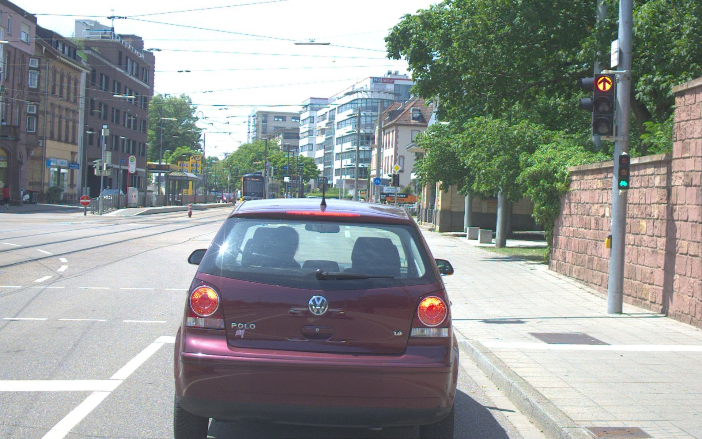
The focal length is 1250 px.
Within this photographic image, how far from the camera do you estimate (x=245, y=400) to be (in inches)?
263

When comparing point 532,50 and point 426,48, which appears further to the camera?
point 426,48

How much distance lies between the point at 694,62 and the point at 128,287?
11.6m

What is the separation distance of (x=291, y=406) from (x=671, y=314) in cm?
1089

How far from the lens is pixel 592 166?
23201 mm

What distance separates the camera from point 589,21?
28189 mm

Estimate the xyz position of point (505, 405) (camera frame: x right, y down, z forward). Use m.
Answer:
(1.18, 1.43, 9.47)

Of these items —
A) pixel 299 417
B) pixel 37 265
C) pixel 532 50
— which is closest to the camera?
pixel 299 417

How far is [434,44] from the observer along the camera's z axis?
96.9 ft

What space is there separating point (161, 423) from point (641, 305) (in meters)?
11.4

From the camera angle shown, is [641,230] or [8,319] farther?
[641,230]

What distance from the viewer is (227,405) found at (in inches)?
264

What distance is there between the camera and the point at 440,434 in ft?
22.9

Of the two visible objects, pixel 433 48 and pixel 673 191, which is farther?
pixel 433 48

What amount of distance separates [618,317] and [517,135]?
26872mm

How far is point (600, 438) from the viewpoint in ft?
24.3

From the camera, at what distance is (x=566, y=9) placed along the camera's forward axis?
87.9 ft

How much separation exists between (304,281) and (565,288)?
47.7 feet

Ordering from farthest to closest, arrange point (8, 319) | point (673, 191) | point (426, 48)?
point (426, 48), point (673, 191), point (8, 319)

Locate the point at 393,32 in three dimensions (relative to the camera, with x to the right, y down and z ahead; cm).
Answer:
(107, -433, 3002)

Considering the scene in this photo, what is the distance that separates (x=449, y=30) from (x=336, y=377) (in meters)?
21.7

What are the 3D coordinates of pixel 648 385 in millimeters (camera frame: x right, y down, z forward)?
(2338, 1321, 9770)

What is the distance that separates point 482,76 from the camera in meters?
30.7
